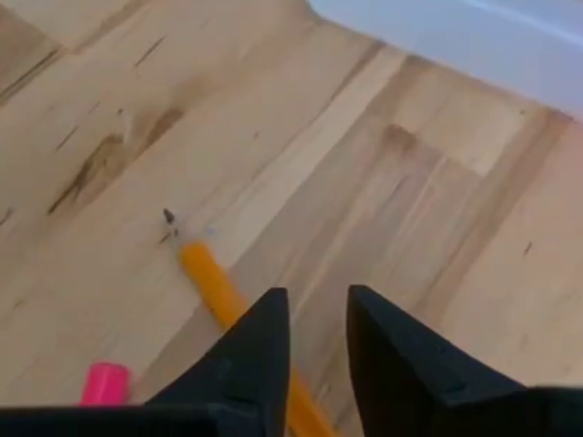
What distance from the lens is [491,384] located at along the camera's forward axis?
0.062 metres

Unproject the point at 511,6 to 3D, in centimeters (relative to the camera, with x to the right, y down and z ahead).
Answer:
(6.1, -5.9, 13.3)

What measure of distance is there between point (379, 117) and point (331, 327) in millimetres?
71

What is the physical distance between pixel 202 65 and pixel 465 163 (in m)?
0.091

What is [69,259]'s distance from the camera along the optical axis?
12.1 centimetres

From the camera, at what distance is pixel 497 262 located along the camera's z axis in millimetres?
134

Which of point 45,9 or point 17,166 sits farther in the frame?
point 45,9

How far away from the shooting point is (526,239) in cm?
13.8

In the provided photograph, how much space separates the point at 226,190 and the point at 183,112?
31mm

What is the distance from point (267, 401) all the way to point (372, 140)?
0.341 ft

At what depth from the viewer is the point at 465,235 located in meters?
0.137

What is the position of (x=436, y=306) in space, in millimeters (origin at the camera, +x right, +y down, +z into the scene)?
(38, 23, 126)

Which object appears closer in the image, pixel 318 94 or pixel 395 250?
pixel 395 250

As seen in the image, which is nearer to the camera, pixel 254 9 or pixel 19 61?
pixel 19 61

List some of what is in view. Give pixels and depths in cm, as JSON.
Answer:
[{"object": "orange pencil", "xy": [232, 304], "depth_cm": 11.8}, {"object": "pink marker", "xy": [102, 383], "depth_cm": 10.6}]

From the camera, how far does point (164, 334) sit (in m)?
0.115

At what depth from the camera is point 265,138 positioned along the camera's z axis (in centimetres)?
14.5

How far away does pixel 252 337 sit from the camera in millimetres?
77
